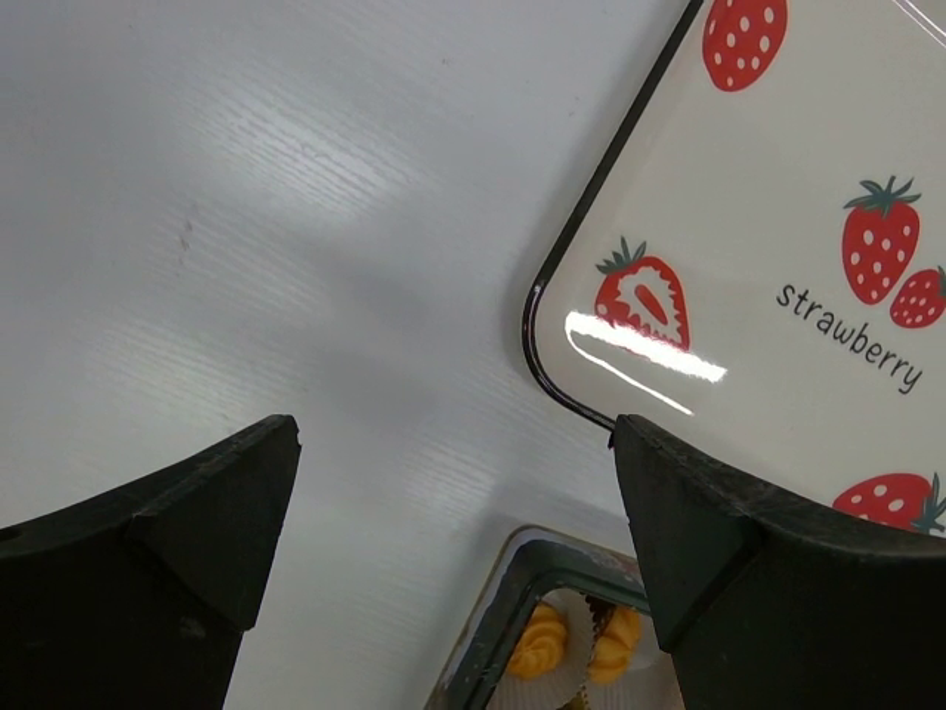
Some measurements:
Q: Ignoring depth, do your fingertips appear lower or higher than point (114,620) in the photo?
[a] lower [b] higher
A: b
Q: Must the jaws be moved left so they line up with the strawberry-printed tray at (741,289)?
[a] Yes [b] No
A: b
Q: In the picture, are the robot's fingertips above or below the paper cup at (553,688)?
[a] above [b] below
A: a
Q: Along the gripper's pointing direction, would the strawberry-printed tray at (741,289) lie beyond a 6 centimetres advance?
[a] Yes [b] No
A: a
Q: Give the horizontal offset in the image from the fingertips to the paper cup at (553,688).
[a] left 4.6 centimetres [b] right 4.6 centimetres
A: b
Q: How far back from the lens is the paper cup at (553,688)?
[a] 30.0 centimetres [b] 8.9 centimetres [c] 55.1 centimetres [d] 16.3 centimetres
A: a
